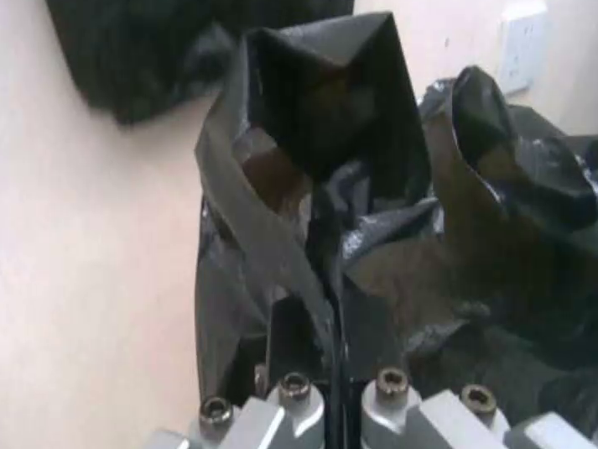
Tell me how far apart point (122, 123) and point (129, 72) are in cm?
4.2

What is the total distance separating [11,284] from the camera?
385 mm

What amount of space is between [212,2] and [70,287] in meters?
0.256

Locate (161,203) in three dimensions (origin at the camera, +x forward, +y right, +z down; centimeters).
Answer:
(43.5, -14.5, -1.6)

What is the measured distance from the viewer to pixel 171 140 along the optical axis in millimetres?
418

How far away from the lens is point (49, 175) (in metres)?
0.371

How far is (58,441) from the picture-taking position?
46.5 cm

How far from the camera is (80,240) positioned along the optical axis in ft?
1.326

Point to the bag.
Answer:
(325,133)

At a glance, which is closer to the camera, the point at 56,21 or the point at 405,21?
the point at 56,21

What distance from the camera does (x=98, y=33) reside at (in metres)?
0.311

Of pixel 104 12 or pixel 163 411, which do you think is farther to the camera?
pixel 163 411

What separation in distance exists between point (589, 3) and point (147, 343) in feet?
2.552

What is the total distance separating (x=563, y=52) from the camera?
27.41 inches

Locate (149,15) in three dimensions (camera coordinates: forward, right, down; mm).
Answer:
(327, -117, -123)

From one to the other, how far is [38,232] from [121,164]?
0.089 metres

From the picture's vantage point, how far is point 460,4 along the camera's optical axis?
1.806 ft
